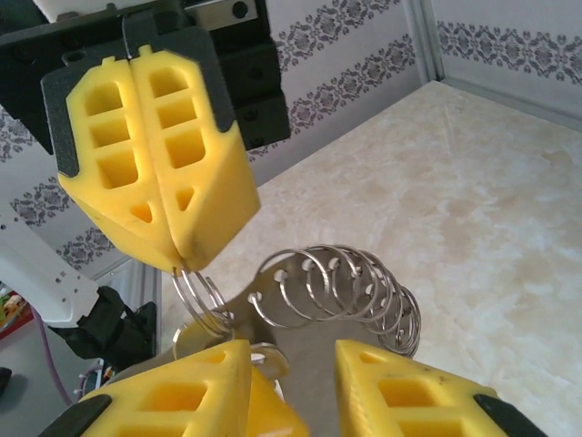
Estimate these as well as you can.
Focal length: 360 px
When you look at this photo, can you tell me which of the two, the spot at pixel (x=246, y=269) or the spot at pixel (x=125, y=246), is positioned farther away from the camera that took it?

The spot at pixel (x=246, y=269).

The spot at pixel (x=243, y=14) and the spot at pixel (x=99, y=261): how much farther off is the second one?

69.2 centimetres.

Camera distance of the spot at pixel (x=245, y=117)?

15.7 centimetres.

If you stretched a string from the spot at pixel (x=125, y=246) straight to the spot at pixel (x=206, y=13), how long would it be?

9.0 centimetres.

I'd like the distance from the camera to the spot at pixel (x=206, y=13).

13.1 centimetres.

